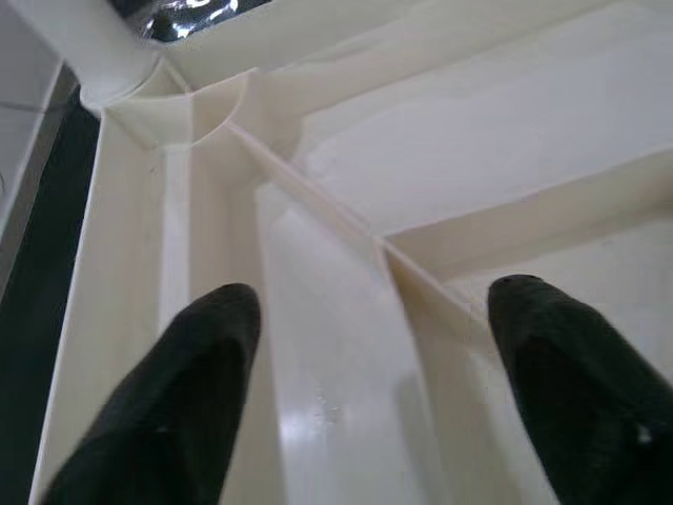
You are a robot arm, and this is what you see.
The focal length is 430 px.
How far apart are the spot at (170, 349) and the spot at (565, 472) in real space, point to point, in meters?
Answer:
About 0.069 meters apart.
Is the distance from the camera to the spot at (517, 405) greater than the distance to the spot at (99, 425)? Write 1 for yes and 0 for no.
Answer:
1
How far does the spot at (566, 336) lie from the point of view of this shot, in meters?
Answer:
Around 0.071 meters.
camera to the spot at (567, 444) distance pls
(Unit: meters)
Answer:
Close to 0.069 meters.
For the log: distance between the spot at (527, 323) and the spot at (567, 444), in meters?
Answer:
It's about 0.021 meters.
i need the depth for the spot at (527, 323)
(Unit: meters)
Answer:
I'd say 0.081 meters.
